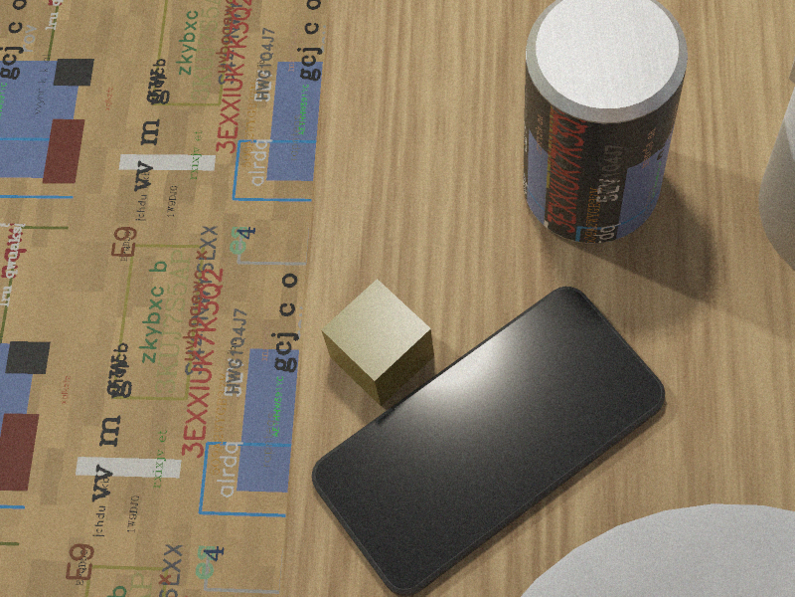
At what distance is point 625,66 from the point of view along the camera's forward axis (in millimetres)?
576

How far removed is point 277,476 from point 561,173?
2.436ft

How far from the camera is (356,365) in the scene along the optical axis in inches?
24.84

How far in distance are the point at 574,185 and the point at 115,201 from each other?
886mm

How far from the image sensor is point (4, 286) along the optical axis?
1404mm

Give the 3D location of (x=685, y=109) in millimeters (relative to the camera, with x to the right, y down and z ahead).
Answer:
(143, -93, 705)

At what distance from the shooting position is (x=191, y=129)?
145.9cm

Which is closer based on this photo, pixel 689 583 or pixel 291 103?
pixel 689 583

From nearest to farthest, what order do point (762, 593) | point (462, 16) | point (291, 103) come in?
1. point (762, 593)
2. point (462, 16)
3. point (291, 103)

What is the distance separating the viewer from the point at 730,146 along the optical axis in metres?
0.695

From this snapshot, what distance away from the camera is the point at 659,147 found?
2.004ft

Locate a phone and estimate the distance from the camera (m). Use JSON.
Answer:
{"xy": [486, 439], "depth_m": 0.637}

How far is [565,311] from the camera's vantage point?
65.8 centimetres

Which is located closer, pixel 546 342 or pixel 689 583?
pixel 689 583

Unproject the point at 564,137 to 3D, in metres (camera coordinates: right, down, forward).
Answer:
(0.070, -0.067, 0.592)

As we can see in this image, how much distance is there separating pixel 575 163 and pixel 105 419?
0.832 metres

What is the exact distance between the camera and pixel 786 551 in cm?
60.2

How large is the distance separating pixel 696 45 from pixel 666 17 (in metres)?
0.142
